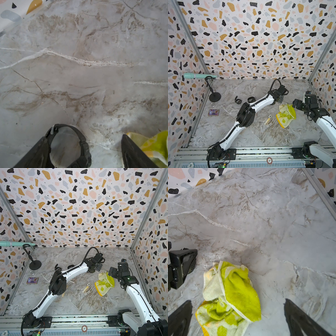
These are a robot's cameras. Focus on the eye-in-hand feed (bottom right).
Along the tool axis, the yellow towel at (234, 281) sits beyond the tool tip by 91 millimeters.
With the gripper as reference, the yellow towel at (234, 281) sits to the left.
